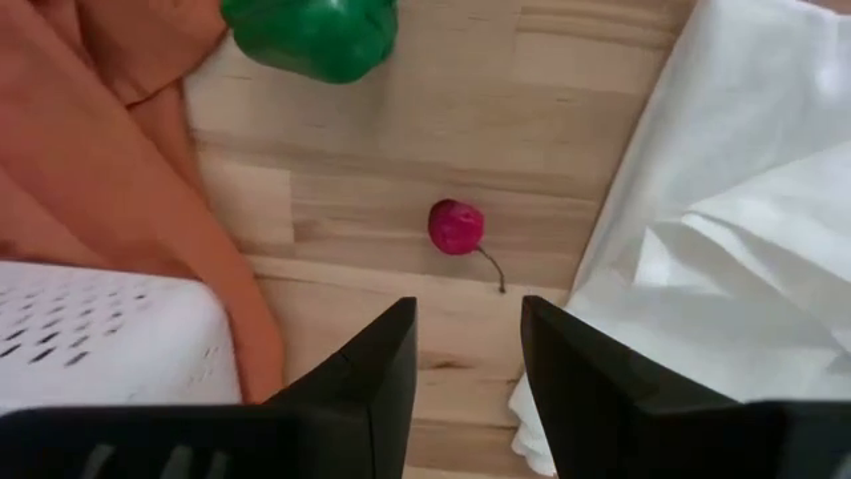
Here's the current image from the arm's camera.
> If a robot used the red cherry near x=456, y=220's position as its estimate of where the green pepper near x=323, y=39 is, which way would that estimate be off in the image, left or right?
Right.
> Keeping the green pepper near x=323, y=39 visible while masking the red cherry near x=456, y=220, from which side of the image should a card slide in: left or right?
Right.
